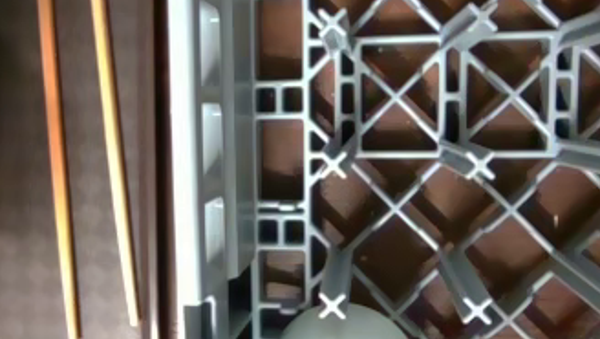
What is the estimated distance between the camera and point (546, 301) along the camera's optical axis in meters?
0.309

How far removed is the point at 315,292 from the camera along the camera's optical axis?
1.028 feet

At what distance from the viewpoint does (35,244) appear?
0.335 meters

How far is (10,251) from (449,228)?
0.249m

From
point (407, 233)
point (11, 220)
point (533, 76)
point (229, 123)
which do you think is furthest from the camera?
point (11, 220)

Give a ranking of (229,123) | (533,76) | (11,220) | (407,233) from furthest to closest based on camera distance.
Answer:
1. (11,220)
2. (407,233)
3. (533,76)
4. (229,123)

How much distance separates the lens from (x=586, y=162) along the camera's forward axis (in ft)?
0.850

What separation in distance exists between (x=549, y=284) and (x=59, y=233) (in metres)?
0.265

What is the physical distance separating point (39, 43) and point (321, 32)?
0.518ft

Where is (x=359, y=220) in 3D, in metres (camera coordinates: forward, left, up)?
(0.313, -0.030, -0.027)

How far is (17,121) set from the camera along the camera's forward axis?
1.078 feet

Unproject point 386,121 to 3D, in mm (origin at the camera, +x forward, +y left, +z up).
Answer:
(302, -43, 24)

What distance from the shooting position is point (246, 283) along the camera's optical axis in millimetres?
316

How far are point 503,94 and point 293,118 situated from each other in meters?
0.101

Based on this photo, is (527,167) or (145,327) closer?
(527,167)

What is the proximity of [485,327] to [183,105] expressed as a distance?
18.8 centimetres

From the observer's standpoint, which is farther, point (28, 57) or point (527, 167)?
point (28, 57)

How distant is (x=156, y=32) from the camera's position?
314mm

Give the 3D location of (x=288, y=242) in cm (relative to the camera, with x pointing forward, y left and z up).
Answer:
(30.9, 0.7, -3.8)

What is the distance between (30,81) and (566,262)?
29.3 centimetres

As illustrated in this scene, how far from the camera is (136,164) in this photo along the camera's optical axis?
1.059ft

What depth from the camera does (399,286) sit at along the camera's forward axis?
31.4 cm

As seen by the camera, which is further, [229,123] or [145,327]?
[145,327]
